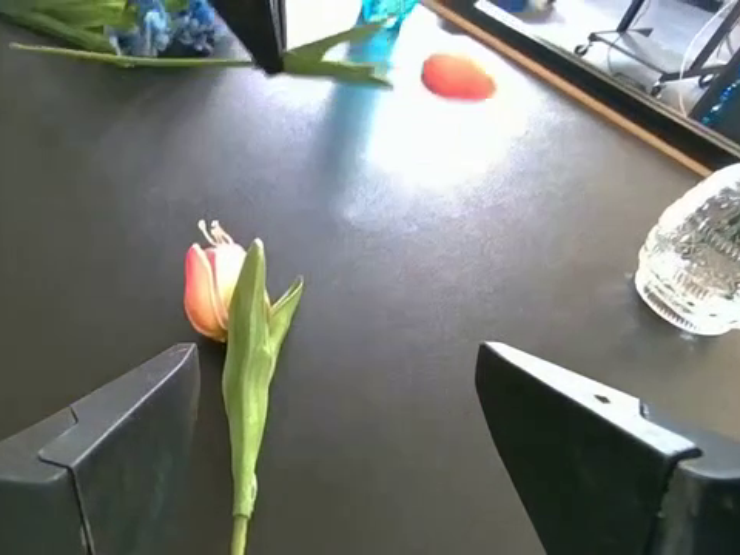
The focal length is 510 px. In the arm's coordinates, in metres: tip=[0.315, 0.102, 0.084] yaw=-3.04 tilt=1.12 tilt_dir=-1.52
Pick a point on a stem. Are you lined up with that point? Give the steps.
Stem: pixel (242, 521)
Going straight down, the gripper lands at: (294, 526)
Offset right in the image ~ -0.019 m
Offset up in the image ~ -0.001 m
Image right, in the arm's axes = (cos(yaw), sin(yaw)) = (cos(-3.04), sin(-3.04)) = (-0.995, -0.101)
Image up, in the arm's axes = (-sin(yaw), cos(yaw)) = (0.101, -0.995)
Move = offset right * image right + offset up * image up = -0.019 * (-0.995, -0.101) + (-0.001) * (0.101, -0.995) = (0.019, 0.003) m
Target = tip + move = (0.315, 0.102) + (0.019, 0.003) = (0.334, 0.105) m
Distance to move = sqrt(0.019**2 + 0.003**2) = 0.019 m
Lined up (within 0.02 m)? 0.019 < 0.02, so yes
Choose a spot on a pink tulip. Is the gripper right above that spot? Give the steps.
Pink tulip: pixel (215, 262)
Going straight down, the gripper lands at: (294, 526)
Offset right in the image ~ -0.041 m
Offset up in the image ~ 0.101 m
Image right, in the arm's axes = (cos(yaw), sin(yaw)) = (cos(-3.04), sin(-3.04)) = (-0.995, -0.101)
Image up, in the arm's axes = (-sin(yaw), cos(yaw)) = (0.101, -0.995)
Move = offset right * image right + offset up * image up = -0.041 * (-0.995, -0.101) + 0.101 * (0.101, -0.995) = (0.051, -0.096) m
Target = tip + move = (0.315, 0.102) + (0.051, -0.096) = (0.366, 0.006) m
Distance to move = sqrt(0.051**2 + (-0.096)**2) = 0.109 m
Lined up (within 0.02 m)? 0.109 >= 0.02, so no
